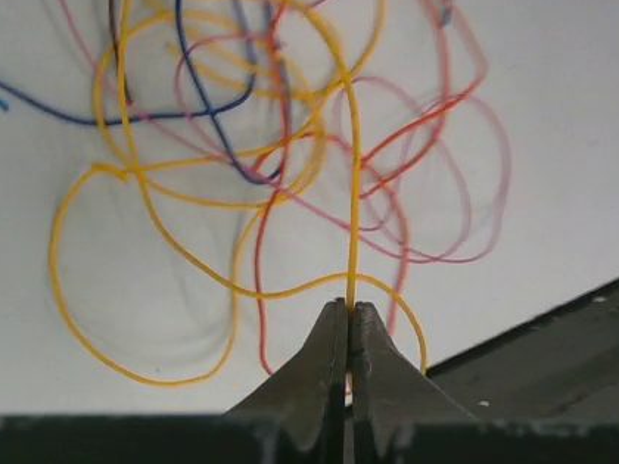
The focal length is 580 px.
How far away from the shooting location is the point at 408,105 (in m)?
0.256

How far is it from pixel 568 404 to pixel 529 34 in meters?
0.216

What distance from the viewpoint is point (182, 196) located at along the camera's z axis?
23.4 cm

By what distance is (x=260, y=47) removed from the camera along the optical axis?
0.752 ft

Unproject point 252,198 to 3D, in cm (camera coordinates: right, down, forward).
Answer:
(-2.3, -1.4, 24.4)

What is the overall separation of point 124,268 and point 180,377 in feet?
0.181

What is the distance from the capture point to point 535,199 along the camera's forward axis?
292mm

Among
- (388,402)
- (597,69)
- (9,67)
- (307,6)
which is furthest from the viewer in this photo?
(597,69)

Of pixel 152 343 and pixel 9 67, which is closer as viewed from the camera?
pixel 9 67

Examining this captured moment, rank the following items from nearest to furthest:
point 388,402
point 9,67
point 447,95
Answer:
point 388,402, point 9,67, point 447,95

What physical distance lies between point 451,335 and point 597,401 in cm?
12.6

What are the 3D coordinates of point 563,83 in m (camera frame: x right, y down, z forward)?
(0.127, -0.075, 0.280)

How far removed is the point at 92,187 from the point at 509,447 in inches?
8.42

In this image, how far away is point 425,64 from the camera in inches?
9.98

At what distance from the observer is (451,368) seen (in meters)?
0.300

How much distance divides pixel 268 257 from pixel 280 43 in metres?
0.089

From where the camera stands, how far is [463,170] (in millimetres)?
273

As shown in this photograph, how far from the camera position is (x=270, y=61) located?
0.761ft

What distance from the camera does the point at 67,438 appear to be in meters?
0.035

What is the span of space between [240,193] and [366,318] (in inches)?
4.98

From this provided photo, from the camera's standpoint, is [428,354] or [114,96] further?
[428,354]

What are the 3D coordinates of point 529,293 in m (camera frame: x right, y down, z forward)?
(0.121, 0.034, 0.306)
